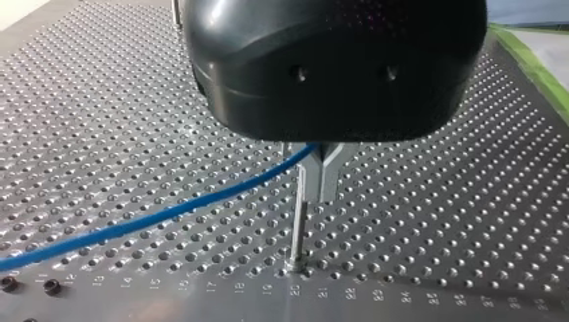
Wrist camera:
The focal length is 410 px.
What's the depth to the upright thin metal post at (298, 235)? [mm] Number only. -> 290
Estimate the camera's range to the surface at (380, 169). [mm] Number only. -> 411
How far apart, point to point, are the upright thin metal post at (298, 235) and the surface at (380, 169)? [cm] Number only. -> 15.6
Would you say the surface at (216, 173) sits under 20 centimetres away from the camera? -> No.
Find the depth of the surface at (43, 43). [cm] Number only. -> 59.7
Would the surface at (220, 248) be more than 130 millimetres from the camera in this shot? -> Yes.
